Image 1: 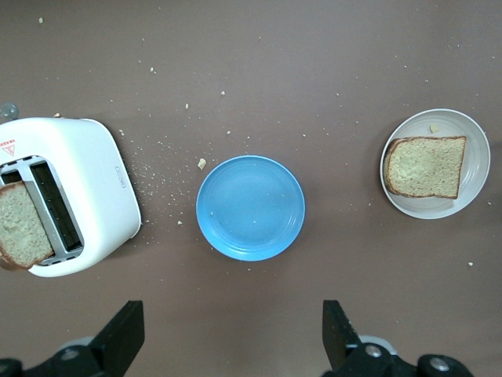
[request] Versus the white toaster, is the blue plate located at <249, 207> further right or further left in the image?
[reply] right
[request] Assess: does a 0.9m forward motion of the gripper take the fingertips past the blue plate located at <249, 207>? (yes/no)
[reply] yes
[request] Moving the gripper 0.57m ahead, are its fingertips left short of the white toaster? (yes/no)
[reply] no
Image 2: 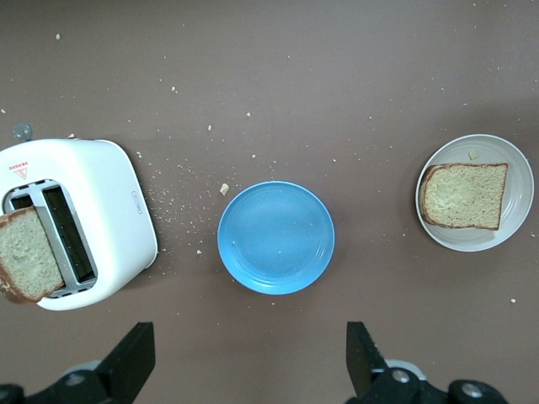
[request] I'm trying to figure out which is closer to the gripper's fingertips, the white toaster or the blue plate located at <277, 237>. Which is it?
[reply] white toaster
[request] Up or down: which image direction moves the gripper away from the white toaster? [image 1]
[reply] down
